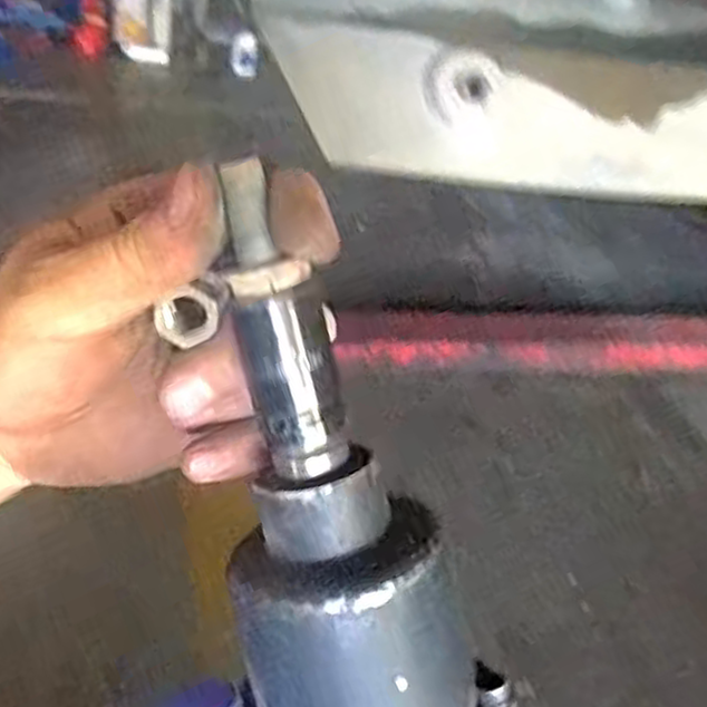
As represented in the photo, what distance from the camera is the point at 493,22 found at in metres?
0.555

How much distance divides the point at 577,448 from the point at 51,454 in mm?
1373

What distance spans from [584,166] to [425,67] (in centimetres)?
12.9

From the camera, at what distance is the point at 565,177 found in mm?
557

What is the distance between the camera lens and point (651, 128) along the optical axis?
0.590 meters

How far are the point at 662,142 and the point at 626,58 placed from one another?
0.211 ft

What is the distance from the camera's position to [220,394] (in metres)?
0.230

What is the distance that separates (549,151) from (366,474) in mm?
400

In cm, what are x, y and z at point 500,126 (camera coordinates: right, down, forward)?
(9.4, -14.6, 53.9)

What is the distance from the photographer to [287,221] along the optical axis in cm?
20.1

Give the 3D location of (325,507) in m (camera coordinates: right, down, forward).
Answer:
(-0.007, 0.038, 0.206)

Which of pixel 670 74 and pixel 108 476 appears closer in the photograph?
pixel 108 476

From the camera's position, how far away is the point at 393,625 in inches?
7.96

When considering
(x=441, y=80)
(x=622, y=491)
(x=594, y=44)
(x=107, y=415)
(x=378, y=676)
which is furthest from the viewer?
(x=622, y=491)

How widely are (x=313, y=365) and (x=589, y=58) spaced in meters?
0.461

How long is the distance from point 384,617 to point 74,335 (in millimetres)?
106

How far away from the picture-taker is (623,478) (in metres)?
1.476

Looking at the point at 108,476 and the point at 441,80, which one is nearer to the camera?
the point at 108,476

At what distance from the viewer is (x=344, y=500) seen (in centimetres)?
20.8

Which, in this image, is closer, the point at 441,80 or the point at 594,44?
the point at 441,80

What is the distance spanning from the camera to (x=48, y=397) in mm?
226

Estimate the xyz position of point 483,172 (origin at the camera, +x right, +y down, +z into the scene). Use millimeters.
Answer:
(83, -116, 536)

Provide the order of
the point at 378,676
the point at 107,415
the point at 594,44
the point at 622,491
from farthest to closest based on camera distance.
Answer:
the point at 622,491 → the point at 594,44 → the point at 107,415 → the point at 378,676
